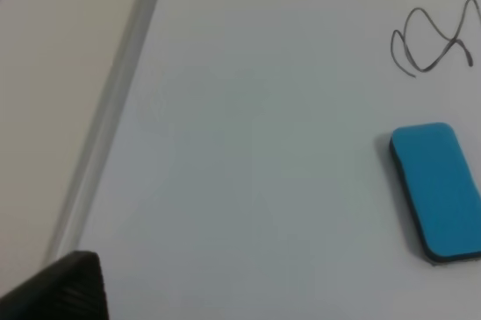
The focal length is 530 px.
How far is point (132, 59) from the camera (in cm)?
41.4
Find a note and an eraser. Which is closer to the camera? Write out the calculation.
Note: at (448, 39), depth: about 42.4 cm
Eraser: at (441, 191), depth: about 34.3 cm
Comparison: 34.3 < 42.4
Closer: eraser
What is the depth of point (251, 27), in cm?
43.0
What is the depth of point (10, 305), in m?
0.096
